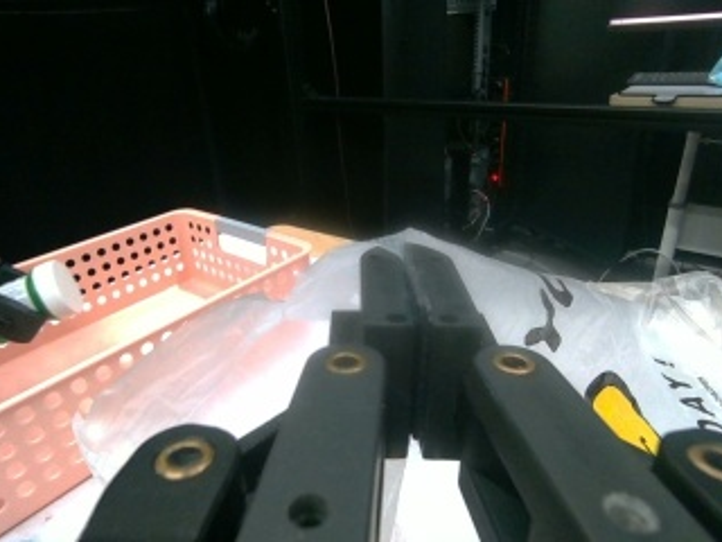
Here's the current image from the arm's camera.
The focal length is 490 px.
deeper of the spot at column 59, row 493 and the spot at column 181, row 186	The spot at column 181, row 186
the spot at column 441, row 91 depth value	1.60 m
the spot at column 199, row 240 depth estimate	0.53 m
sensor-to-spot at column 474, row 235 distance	1.94 m
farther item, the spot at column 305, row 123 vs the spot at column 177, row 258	The spot at column 305, row 123
